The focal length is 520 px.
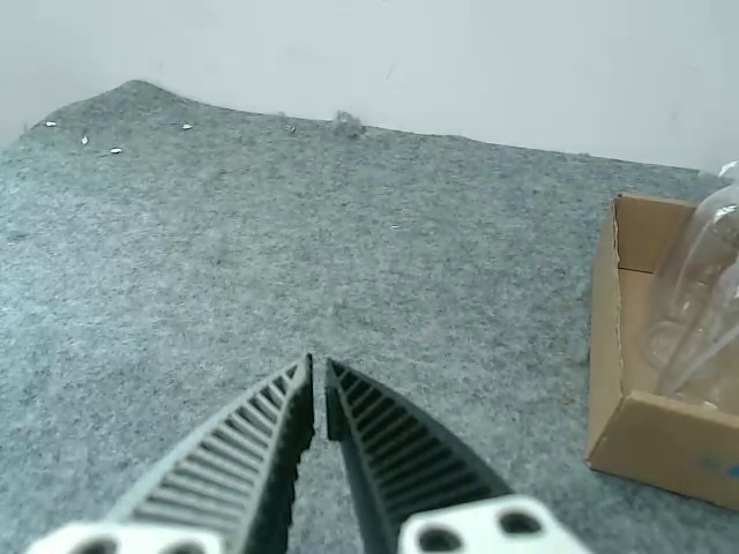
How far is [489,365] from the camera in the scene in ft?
0.913

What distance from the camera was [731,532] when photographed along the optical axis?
20.7 centimetres

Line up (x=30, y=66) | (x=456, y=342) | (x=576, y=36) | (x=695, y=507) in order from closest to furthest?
(x=695, y=507), (x=456, y=342), (x=576, y=36), (x=30, y=66)

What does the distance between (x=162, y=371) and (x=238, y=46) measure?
0.353m

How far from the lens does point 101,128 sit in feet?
1.517

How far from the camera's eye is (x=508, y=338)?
0.290 meters

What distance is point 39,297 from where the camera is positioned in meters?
0.311

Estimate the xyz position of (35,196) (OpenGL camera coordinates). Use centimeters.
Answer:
(-24.4, 6.2, -38.3)

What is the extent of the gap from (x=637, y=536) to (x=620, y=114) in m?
0.327

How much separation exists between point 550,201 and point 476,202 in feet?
0.168

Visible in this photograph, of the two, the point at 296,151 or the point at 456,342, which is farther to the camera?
the point at 296,151

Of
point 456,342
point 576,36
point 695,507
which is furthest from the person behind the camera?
point 576,36

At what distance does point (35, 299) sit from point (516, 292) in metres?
0.285

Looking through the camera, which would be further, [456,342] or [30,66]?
[30,66]

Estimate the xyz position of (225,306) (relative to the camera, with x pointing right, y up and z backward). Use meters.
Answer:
(-0.085, -0.015, -0.311)

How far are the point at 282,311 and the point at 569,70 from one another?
0.972 ft

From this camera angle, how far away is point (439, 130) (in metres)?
0.483

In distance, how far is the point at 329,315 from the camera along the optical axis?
1.006 ft

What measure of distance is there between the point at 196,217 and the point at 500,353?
229 mm

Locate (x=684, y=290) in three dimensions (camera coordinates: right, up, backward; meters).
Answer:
(0.163, -0.004, -0.272)

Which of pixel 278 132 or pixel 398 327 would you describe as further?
pixel 278 132

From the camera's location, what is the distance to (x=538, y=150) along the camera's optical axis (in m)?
0.418

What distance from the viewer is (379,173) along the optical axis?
0.408 m
